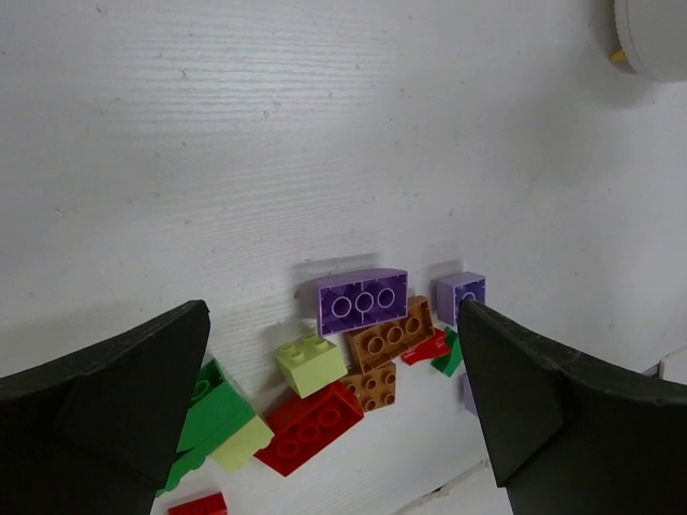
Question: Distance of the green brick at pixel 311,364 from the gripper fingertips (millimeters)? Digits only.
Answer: 103

